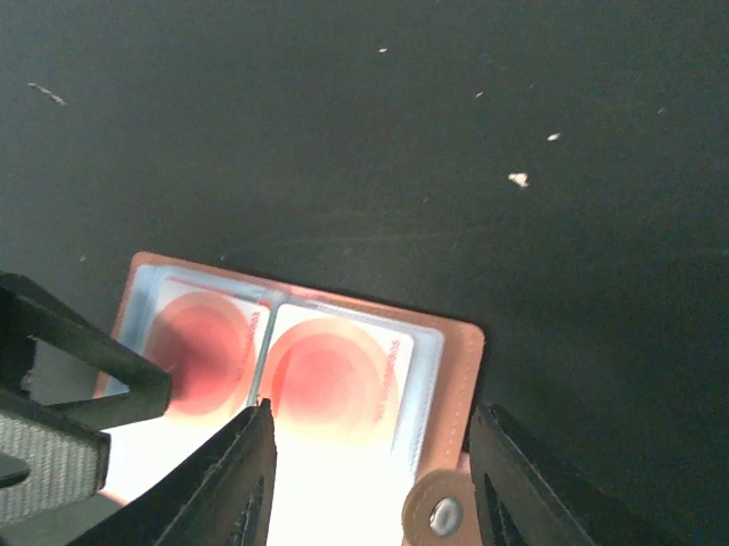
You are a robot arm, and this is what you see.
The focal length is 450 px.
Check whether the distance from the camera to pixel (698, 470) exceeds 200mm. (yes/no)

no

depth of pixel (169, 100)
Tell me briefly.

Maybe 222mm.

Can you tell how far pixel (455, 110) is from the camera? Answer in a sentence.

I'd estimate 165mm.

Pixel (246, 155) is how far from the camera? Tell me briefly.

198mm from the camera.

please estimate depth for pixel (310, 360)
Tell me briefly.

Depth: 157mm.

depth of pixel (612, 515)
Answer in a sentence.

I'd say 53mm.

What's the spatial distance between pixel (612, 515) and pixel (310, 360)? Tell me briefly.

Around 114mm, point to point.

